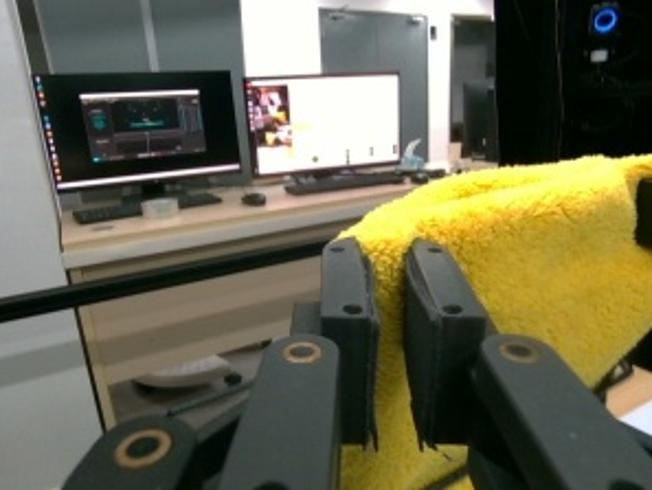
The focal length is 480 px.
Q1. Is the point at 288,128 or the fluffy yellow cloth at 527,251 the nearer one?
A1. The fluffy yellow cloth at 527,251

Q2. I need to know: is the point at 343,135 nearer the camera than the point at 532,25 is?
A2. No

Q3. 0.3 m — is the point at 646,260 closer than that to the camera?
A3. Yes

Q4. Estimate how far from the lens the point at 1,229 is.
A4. 1.087 m

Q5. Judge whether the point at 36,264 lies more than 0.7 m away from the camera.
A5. Yes

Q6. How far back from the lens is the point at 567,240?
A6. 0.141 m

